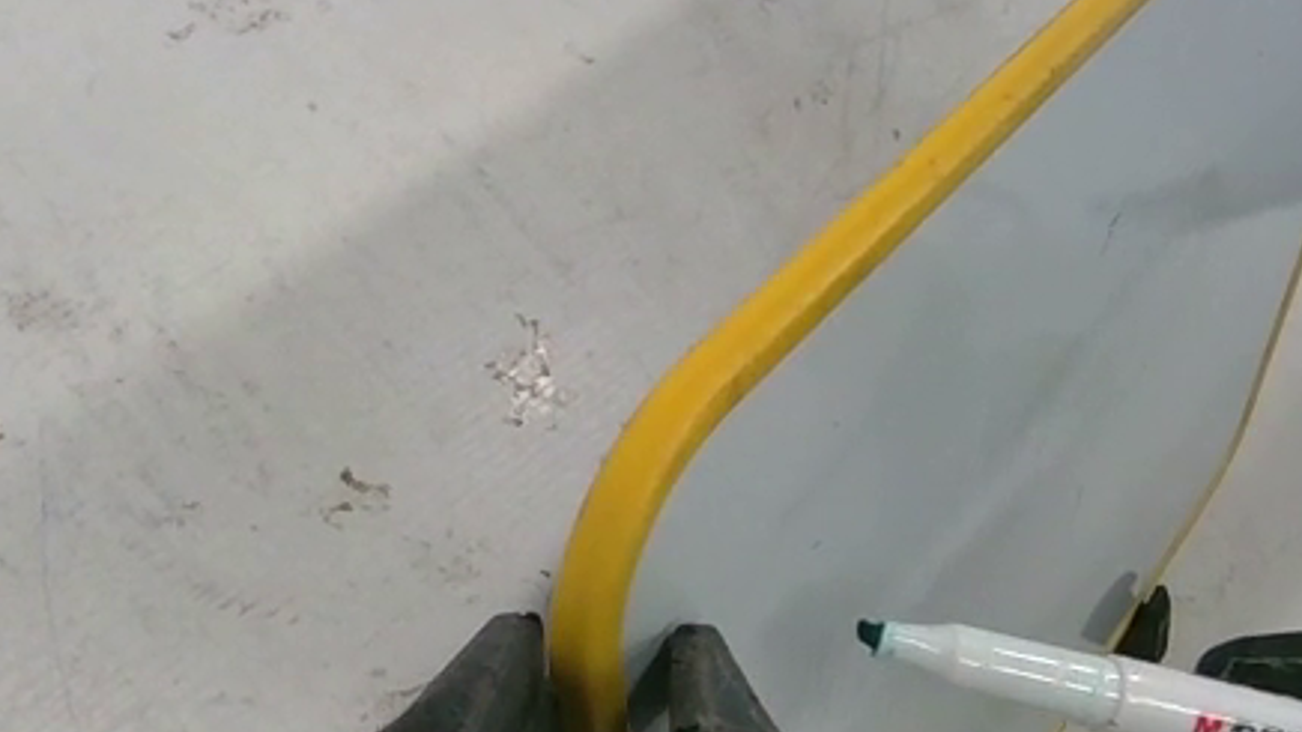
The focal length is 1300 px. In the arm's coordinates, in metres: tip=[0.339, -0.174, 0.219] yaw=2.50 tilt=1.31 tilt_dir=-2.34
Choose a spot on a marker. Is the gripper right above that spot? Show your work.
Marker: at (1252, 730)
Spot straight below the gripper: (608, 646)
Error right in the image ≈ 0.072 m
Error up in the image ≈ -0.008 m
Image right, in the arm's axes = (cos(yaw), sin(yaw)) = (cos(2.50), sin(2.50)) = (-0.801, 0.598)
Image up, in the arm's axes = (-sin(yaw), cos(yaw)) = (-0.598, -0.801)
Move = error right · image right + error up · image up = 0.072 · (-0.801, 0.598) + (-0.008) · (-0.598, -0.801) = (-0.053, 0.049) m
Goal = tip + move = (0.339, -0.174) + (-0.053, 0.049) = (0.286, -0.125) m
Length of the move = √((-0.053)² + 0.049²) = 0.072 m
Lined up (within 0.02 m)? 0.072 ≥ 0.02, so no
